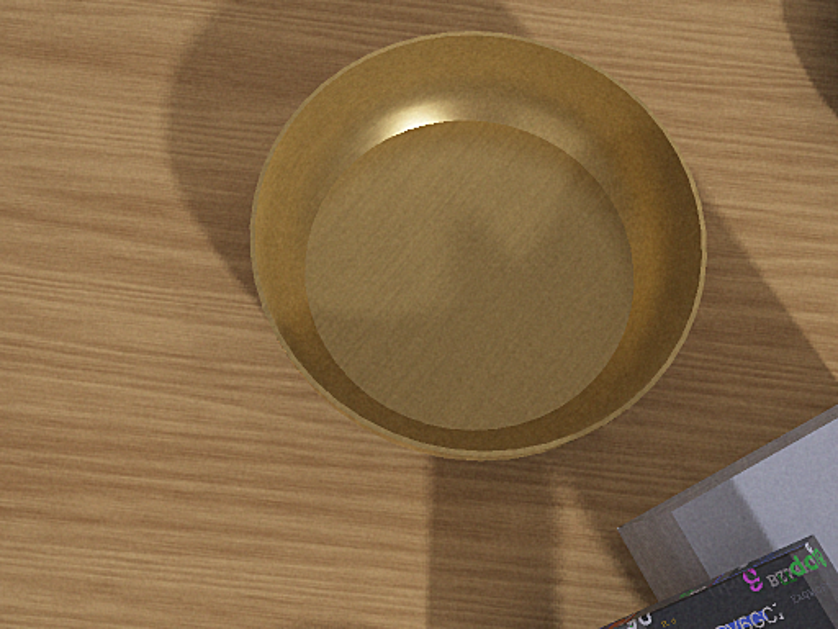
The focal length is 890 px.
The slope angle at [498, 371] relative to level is 0°.
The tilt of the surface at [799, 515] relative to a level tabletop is 0°.
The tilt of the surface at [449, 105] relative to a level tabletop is 51°.
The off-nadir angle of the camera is 18°.
